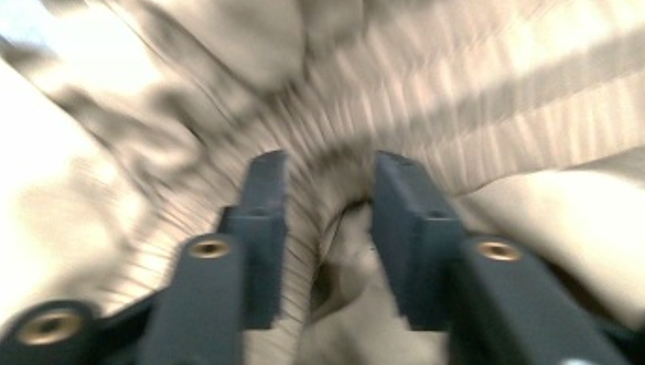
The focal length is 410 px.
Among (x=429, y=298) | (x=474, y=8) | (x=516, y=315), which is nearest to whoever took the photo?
(x=516, y=315)

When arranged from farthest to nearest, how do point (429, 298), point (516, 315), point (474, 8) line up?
point (474, 8), point (429, 298), point (516, 315)

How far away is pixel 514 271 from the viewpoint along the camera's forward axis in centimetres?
6.3

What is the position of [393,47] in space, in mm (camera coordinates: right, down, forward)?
(24, -46, 140)

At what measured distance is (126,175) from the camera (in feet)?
0.530

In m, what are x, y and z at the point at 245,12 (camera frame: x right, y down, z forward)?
(-0.026, -0.057, 0.134)

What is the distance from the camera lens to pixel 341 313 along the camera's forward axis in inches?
4.94

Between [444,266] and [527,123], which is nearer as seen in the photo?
[444,266]

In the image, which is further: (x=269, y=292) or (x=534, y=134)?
(x=534, y=134)

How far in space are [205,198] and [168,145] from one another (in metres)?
0.026

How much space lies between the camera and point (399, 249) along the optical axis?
0.267 ft

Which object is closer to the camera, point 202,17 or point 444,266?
point 444,266

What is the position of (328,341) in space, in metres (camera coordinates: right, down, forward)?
(0.001, 0.048, 0.124)

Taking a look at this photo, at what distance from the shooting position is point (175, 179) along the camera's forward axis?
162 millimetres

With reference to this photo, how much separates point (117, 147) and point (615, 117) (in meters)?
0.171

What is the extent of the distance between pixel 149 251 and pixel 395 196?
0.111 m

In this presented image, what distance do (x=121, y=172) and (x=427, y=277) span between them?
13.4 cm

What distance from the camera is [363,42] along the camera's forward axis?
143 millimetres

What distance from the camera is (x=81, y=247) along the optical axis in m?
0.146

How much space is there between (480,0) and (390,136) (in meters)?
0.049

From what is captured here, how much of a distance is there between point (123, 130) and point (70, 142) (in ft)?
0.080

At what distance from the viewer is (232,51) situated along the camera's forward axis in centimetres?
14.0

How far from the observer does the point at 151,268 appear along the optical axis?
0.494 ft
